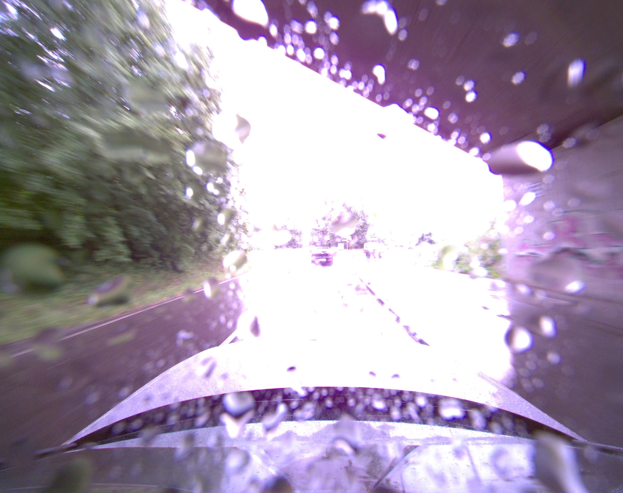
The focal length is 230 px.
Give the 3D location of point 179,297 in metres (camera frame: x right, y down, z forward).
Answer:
(-4.50, 1.71, 7.67)

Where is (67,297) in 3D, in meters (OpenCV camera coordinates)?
(-7.12, 1.47, 6.67)

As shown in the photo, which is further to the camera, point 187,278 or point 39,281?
point 187,278

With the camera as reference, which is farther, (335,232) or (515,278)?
(335,232)

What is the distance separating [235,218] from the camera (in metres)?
15.3

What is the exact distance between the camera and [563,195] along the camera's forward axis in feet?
19.8

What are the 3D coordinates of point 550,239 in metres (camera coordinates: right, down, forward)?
(6.45, -0.14, 6.41)

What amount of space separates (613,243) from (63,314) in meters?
13.0

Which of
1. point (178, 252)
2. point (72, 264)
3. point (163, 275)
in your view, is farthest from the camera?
point (178, 252)

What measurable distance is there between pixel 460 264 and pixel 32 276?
15.7 metres

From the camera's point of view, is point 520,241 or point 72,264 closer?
point 520,241

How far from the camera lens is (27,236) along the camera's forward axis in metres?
6.86

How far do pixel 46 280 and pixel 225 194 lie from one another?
239 inches

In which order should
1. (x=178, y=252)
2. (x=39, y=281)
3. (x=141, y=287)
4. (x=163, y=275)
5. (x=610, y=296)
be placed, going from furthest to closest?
(x=178, y=252) → (x=163, y=275) → (x=141, y=287) → (x=39, y=281) → (x=610, y=296)

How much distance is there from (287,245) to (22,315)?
60893mm

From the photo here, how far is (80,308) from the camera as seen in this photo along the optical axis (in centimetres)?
660

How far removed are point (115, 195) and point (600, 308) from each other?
13092 millimetres

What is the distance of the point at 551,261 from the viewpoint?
21.1 feet

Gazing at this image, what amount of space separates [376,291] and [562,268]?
15.7ft

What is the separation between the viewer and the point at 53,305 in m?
6.21

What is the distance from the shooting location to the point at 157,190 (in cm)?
757

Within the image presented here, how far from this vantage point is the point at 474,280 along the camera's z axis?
8.32 meters

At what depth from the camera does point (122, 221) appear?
9291 mm
